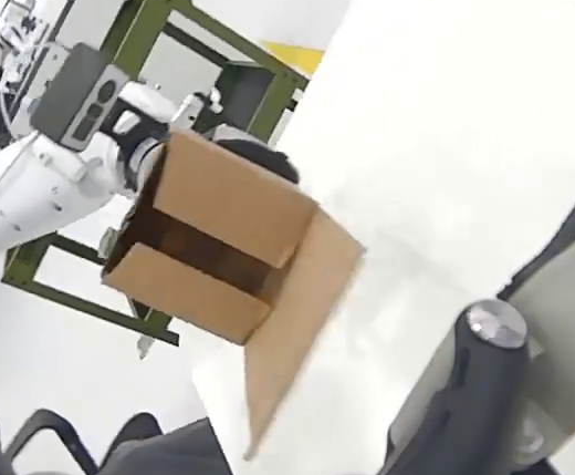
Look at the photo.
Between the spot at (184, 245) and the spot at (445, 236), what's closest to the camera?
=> the spot at (184, 245)
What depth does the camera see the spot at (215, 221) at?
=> around 24.5 cm
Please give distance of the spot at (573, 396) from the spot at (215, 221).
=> around 18.1 cm
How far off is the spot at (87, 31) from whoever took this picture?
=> around 148.3 cm
